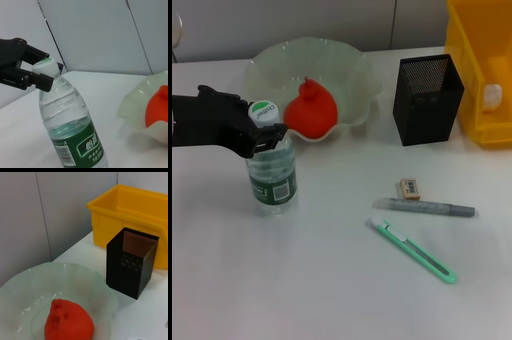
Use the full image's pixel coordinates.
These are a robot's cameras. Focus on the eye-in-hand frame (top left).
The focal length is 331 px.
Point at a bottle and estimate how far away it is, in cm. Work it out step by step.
Pixel: (71, 130)
Edges: (47, 131), (89, 114)
Apparent size = √((89 - 47)² + (131 - 114)²) = 45 px
Physical size ≈ 5.9 cm
Depth = focal length · physical size / apparent size = 331 · 5.9 / 45 = 43.4 cm
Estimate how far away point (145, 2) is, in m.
0.704
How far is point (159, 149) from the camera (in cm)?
48.2
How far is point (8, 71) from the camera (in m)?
0.402
